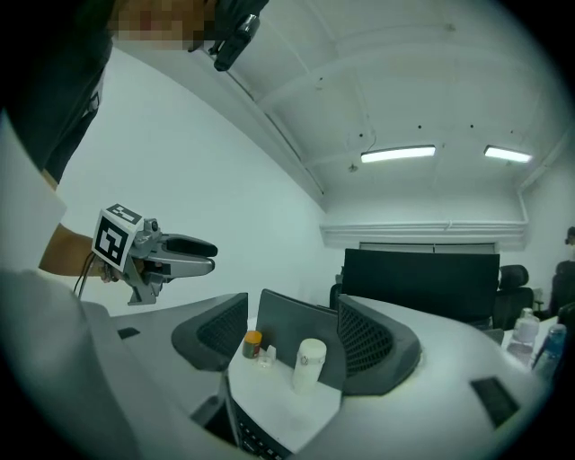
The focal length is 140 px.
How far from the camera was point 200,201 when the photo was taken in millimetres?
1042

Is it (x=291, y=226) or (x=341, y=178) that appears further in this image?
(x=341, y=178)

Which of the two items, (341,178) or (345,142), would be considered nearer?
(345,142)

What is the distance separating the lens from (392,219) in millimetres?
2505

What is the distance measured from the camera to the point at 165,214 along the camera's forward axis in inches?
31.84

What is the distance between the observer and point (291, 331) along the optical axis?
39.3cm

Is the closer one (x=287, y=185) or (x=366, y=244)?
(x=287, y=185)

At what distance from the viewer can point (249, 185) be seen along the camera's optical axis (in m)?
1.502

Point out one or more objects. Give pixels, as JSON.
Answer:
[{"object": "keyboard", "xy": [257, 438]}]

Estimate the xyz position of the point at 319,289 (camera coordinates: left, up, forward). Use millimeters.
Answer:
(-773, -1506, 3188)

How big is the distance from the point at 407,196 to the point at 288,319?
345.2 cm

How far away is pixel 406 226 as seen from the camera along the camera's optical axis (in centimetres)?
218.3

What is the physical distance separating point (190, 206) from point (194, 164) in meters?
0.374

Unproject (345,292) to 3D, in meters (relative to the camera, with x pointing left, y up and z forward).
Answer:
(-0.211, -0.234, 0.457)

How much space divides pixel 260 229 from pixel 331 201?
8.222ft

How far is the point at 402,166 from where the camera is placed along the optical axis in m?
2.220

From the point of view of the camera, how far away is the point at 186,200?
0.940 meters

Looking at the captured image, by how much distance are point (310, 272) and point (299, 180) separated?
6.507 feet
